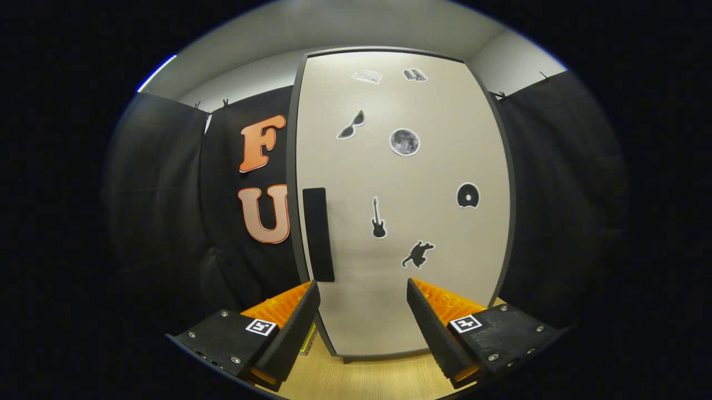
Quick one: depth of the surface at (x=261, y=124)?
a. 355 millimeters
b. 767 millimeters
b
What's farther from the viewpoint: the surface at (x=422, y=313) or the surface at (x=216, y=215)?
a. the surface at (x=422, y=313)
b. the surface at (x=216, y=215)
b
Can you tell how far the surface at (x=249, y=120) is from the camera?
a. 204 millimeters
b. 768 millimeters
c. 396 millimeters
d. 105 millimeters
b
